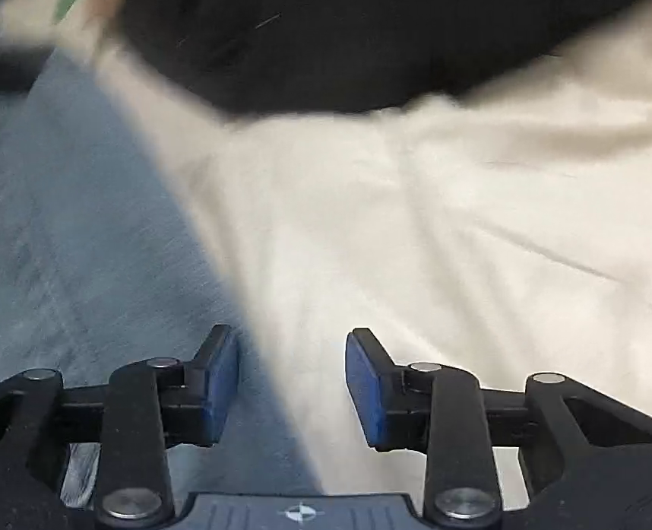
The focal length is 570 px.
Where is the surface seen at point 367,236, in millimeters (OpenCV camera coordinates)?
(13, -9, 182)

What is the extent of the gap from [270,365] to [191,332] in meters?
0.03

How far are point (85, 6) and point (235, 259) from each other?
18.9 cm

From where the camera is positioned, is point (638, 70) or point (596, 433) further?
point (638, 70)

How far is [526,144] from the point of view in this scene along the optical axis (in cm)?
19.3

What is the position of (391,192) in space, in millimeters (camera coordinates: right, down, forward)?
(22, -24, 188)

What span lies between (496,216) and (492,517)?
0.448 ft

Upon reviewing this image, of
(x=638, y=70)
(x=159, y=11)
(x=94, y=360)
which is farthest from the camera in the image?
(x=159, y=11)

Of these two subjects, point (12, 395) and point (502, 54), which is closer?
point (12, 395)

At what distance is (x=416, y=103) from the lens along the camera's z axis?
0.20 meters

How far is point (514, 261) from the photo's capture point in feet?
0.58

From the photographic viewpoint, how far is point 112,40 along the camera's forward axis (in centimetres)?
24.4

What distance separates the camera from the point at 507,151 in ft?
0.63

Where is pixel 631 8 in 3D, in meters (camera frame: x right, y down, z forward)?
(0.131, -0.105, 0.195)

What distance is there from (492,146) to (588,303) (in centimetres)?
6.6

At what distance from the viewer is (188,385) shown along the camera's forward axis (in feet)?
0.32

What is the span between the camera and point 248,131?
0.667ft

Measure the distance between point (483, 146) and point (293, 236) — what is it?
0.248ft

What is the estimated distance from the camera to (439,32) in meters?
0.20

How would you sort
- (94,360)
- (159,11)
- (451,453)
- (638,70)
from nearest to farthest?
(451,453) < (94,360) < (638,70) < (159,11)

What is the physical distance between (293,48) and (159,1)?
0.08 meters

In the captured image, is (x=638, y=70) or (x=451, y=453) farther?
(x=638, y=70)

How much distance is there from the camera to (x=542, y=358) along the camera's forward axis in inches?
6.35
